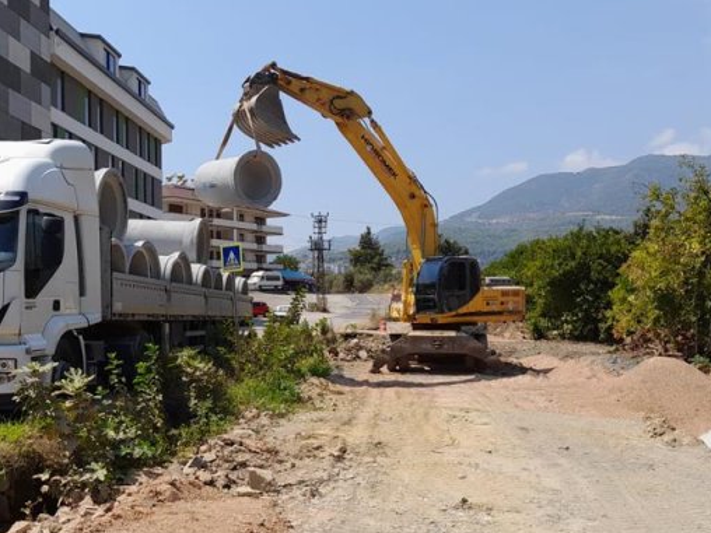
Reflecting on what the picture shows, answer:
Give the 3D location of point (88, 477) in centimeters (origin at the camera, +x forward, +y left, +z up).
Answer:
(734, 235, -186)

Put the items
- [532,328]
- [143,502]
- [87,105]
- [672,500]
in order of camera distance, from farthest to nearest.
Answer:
[87,105] → [532,328] → [672,500] → [143,502]

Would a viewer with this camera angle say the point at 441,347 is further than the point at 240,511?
Yes

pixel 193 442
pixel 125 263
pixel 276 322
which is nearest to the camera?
pixel 193 442

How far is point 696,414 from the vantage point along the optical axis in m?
12.7

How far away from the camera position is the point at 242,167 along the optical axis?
1599cm

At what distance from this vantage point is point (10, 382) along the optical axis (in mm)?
8907

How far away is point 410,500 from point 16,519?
11.8 ft

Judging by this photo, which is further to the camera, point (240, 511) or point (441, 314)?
point (441, 314)

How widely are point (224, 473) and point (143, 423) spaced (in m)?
1.46

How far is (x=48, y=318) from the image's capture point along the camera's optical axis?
31.7 feet

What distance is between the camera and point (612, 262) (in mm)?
24596

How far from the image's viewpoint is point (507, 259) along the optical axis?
3940cm

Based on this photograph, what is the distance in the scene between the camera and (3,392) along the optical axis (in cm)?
890

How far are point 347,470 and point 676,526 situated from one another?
10.6ft

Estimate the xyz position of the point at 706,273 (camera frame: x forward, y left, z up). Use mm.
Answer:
(17220, -6783, -149)

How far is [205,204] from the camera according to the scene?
1625 cm

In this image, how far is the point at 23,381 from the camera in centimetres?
785

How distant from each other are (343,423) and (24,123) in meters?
27.1

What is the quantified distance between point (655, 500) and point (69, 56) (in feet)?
124

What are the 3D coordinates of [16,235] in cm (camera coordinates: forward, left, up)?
(928, 377, 34)

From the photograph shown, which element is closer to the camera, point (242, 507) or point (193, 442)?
point (242, 507)

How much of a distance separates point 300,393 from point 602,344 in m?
12.8
